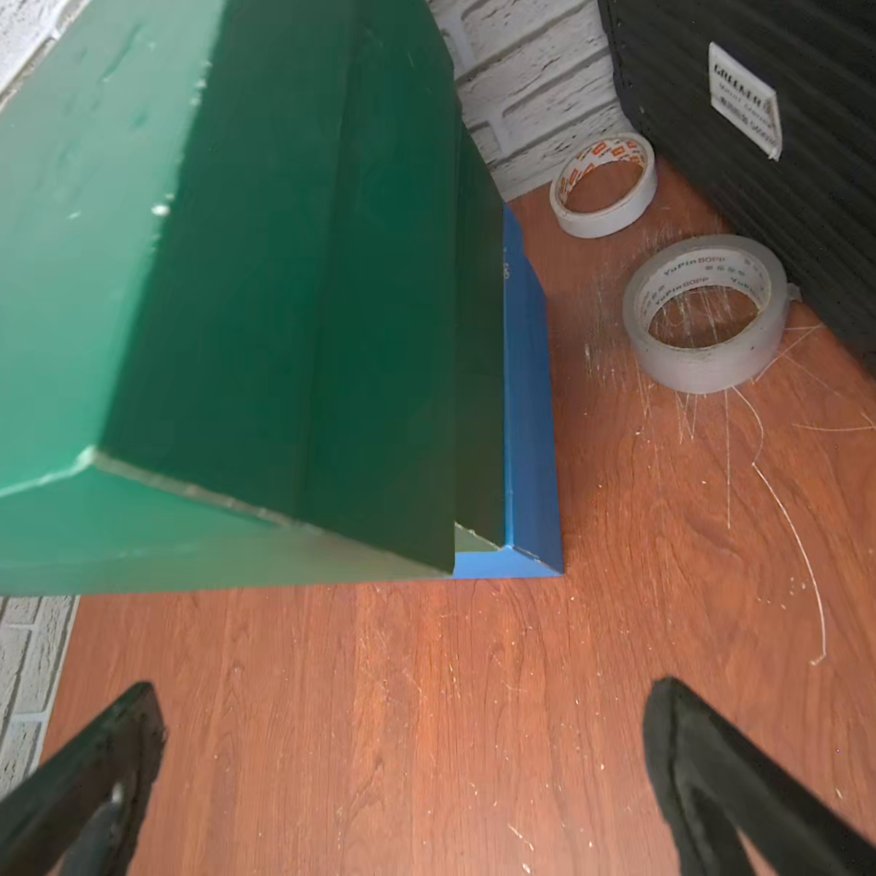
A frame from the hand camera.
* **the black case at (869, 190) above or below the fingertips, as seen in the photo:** above
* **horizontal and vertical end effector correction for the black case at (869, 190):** right by 20.2 cm; up by 8.0 cm
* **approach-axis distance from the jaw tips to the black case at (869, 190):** 17.9 cm
